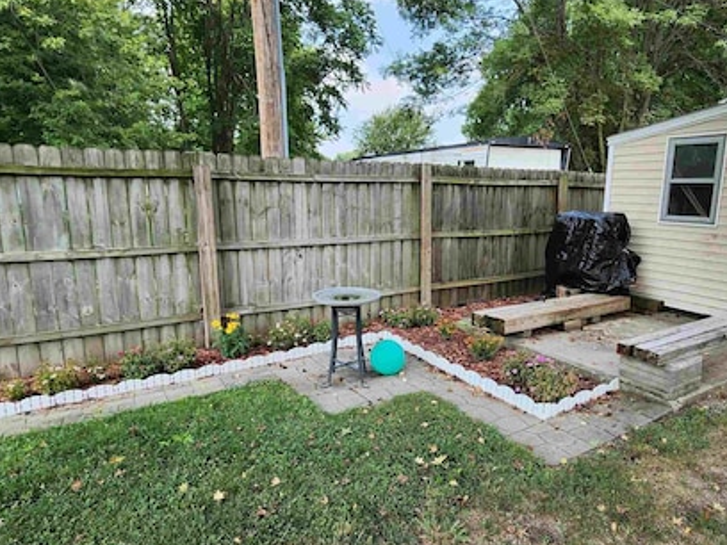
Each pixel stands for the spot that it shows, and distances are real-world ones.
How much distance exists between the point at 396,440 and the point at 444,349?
184 centimetres

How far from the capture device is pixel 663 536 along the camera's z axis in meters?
2.07

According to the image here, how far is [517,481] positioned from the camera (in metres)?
2.53

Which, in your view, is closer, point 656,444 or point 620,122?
point 656,444

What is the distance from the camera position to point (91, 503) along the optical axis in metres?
2.58

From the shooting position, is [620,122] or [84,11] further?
[620,122]

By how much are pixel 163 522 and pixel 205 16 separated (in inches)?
571

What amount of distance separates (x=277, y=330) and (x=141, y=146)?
294 inches

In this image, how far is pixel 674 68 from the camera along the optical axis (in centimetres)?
1312

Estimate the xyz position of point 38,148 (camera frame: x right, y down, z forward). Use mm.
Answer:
(-2542, -984, 4141)

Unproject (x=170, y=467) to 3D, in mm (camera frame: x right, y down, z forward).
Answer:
(-1085, 1132, 2859)

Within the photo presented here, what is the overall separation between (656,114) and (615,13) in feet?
14.6

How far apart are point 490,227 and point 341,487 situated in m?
4.62

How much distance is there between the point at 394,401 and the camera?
143 inches

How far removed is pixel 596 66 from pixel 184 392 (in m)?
13.4

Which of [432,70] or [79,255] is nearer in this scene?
[79,255]

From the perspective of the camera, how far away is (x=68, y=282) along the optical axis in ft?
14.0

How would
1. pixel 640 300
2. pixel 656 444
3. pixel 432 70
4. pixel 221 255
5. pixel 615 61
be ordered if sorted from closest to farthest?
pixel 656 444
pixel 221 255
pixel 640 300
pixel 615 61
pixel 432 70

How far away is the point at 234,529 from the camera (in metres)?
2.31

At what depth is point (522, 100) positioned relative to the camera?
14611 millimetres

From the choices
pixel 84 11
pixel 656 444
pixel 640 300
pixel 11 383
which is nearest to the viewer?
pixel 656 444

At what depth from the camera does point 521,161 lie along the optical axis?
12105 millimetres

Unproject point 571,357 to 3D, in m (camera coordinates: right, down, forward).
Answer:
(2.09, 0.84, 4.39)
